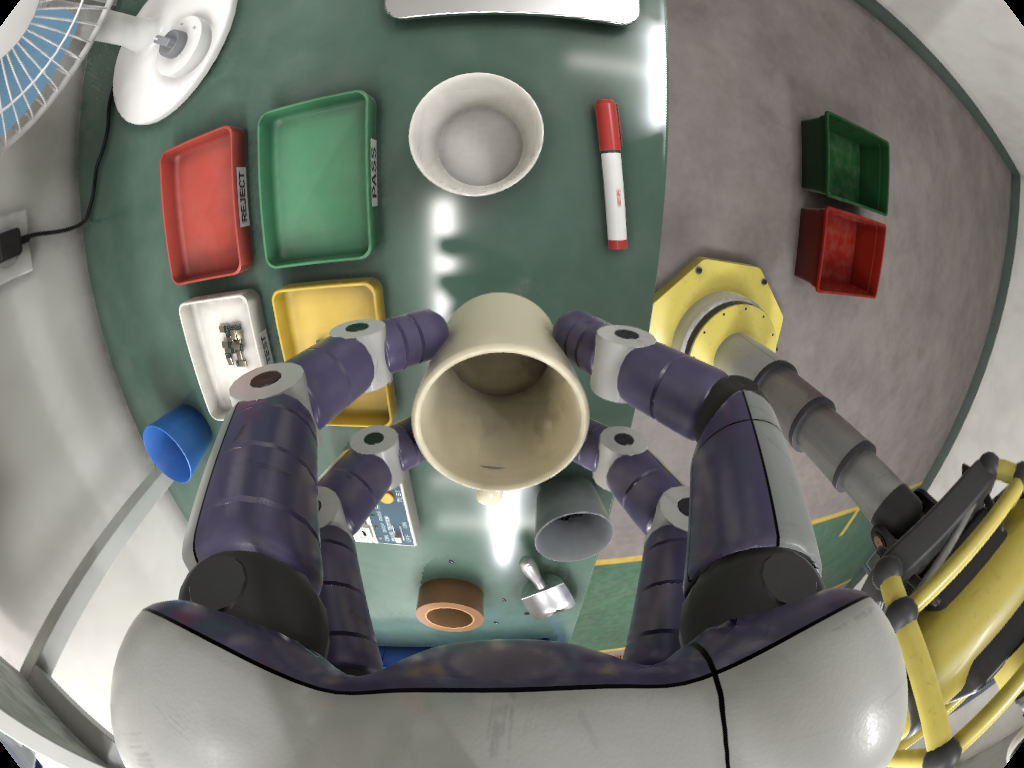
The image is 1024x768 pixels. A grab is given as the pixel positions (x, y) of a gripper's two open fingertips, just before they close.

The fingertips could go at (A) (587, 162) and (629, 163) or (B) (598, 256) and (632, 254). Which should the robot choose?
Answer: A

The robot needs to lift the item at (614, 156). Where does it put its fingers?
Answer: [[589, 174], [630, 173]]

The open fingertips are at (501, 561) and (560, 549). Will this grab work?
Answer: No

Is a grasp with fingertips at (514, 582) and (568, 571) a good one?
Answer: Yes

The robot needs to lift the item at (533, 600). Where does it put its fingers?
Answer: [[518, 593], [569, 579]]

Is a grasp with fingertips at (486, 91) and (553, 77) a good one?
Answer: No

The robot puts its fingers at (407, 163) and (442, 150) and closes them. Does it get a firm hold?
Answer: Yes

